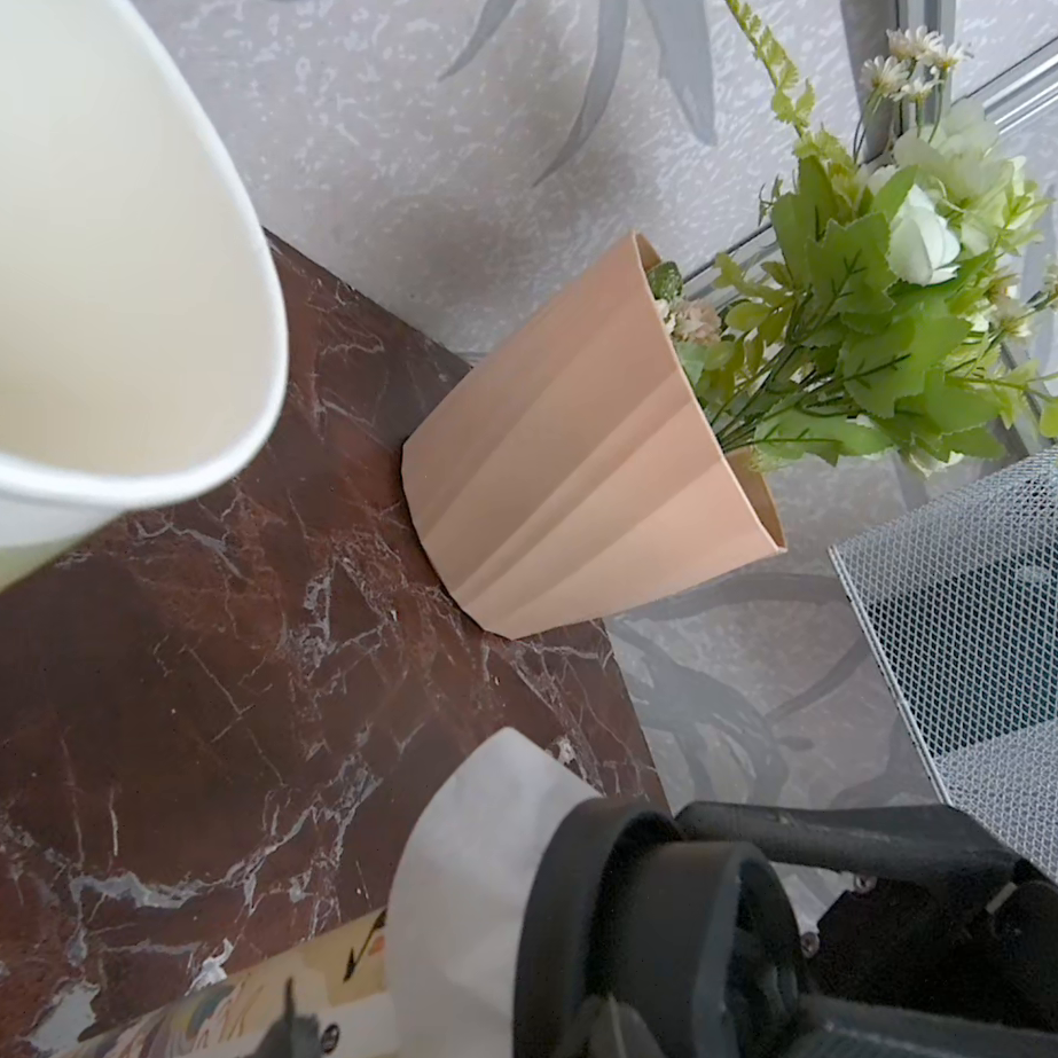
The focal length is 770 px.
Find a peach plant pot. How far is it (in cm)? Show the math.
Pixel: (579, 496)
Opposite edges: (418, 530), (694, 399)
Apparent size = sqrt((694 - 418)**2 + (530 - 399)**2) = 306 px
Real size ~ 17.6 cm
Depth = focal length * real size / apparent size = 770 * 17.6 / 306 = 44.3 cm
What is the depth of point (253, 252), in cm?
11.5
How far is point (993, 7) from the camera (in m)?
0.561
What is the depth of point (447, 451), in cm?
46.6
